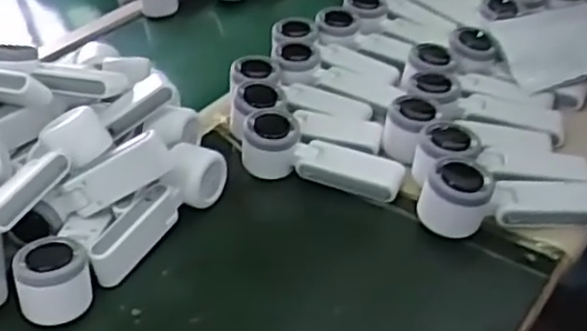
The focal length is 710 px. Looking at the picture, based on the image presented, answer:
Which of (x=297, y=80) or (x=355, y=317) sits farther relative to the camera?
(x=297, y=80)

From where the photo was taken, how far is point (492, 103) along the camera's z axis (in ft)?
2.445

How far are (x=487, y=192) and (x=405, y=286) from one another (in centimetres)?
10.7

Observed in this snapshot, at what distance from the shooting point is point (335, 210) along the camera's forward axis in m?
0.687

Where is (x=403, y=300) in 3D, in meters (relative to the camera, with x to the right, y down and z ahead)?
(0.090, 0.110, 0.585)

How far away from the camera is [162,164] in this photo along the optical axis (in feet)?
2.162

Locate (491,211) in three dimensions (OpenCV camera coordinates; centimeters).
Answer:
(17.6, 4.1, 63.5)

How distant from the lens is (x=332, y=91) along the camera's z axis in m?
0.822

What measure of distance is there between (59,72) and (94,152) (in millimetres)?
120

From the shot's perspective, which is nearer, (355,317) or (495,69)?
(355,317)

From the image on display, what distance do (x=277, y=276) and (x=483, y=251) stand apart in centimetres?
18.1

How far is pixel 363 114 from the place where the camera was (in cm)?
78.4

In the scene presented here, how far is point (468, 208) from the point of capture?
0.631 meters

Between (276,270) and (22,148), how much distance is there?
11.73 inches

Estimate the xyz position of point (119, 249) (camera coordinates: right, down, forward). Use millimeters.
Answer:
(-156, 75, 631)

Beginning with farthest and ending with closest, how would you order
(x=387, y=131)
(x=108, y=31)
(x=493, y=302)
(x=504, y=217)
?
(x=108, y=31) → (x=387, y=131) → (x=504, y=217) → (x=493, y=302)

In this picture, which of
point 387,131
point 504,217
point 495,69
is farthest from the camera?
point 495,69

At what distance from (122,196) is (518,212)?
0.358 m

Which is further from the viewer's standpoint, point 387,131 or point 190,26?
point 190,26

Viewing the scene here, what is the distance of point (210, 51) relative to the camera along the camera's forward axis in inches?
45.04

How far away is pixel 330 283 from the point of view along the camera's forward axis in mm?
614

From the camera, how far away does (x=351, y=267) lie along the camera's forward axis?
2.043 ft

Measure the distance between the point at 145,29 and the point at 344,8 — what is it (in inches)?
14.31
